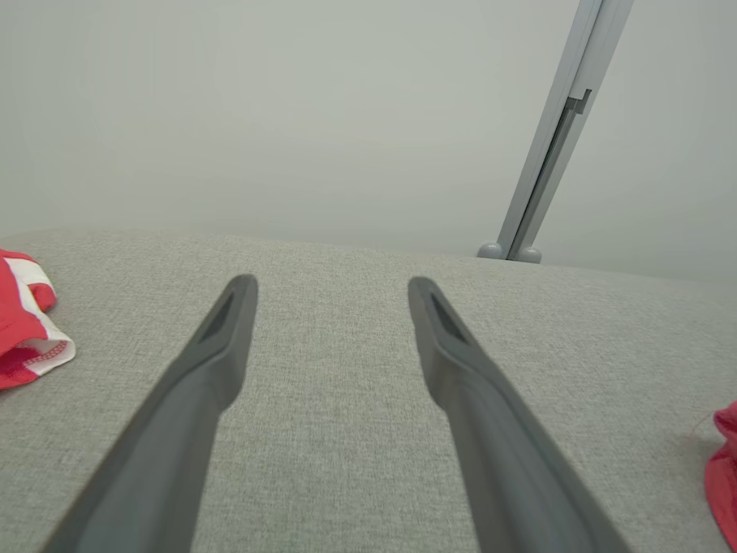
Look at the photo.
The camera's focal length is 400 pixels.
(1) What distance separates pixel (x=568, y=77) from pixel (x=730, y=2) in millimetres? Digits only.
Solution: 219
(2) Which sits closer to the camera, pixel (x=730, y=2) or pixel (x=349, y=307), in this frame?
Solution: pixel (x=349, y=307)
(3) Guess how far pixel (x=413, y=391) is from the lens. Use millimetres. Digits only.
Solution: 234
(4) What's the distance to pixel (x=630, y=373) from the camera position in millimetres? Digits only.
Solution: 272
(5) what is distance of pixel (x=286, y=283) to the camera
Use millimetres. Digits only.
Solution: 317
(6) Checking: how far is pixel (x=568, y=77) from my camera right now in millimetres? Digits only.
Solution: 569
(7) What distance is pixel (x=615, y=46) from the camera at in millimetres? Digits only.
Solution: 544
